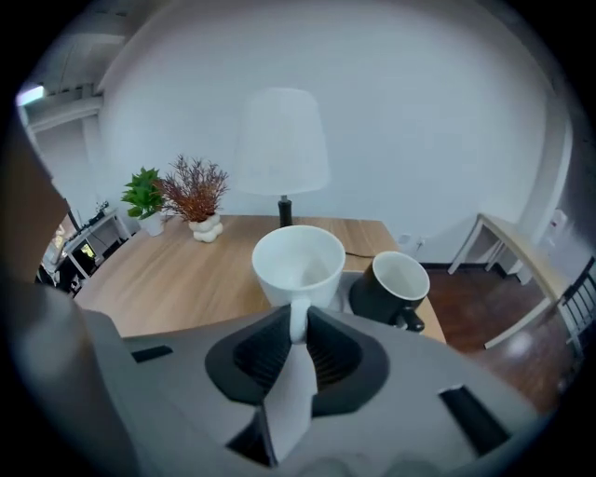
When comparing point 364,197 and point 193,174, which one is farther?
point 364,197

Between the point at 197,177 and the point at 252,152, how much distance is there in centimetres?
23.1

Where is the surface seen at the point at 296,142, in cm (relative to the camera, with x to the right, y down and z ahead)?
(-0.3, -14.9, 19.6)

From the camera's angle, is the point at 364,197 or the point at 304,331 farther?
the point at 364,197

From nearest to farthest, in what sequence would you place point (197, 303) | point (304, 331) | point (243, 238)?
point (304, 331) < point (197, 303) < point (243, 238)

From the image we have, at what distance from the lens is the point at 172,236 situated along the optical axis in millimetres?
479

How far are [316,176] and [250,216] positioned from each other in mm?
433

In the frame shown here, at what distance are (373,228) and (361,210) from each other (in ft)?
1.628

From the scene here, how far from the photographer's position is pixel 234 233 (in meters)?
0.486

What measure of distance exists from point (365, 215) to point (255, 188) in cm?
91.2

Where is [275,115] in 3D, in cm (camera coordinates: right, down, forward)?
(-3.6, -18.7, 17.7)

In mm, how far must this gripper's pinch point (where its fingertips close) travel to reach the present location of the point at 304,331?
26

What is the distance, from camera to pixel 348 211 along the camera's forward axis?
0.951 meters

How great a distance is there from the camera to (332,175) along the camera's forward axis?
0.823 metres

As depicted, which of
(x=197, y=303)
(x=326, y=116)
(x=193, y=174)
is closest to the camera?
(x=197, y=303)

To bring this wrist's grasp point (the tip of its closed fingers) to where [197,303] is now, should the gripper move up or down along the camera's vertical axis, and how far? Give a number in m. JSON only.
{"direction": "down", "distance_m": 0.096}

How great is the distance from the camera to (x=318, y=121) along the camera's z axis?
7.88 inches

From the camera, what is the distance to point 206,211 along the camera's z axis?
0.379m

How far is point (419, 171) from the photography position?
695 mm

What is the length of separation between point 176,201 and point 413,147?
3.859ft

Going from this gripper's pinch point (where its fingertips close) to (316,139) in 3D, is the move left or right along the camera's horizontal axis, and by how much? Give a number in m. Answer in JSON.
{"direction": "right", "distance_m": 0.036}

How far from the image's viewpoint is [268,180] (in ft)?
0.704

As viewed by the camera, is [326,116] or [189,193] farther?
[326,116]

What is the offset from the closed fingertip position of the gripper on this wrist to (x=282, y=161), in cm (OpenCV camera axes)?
(-1.8, -17.2, 9.9)

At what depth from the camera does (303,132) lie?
0.193m

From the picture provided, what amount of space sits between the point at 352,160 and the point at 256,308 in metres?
0.879

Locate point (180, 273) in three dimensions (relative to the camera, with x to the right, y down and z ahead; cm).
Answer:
(-33.7, 10.4, 32.4)
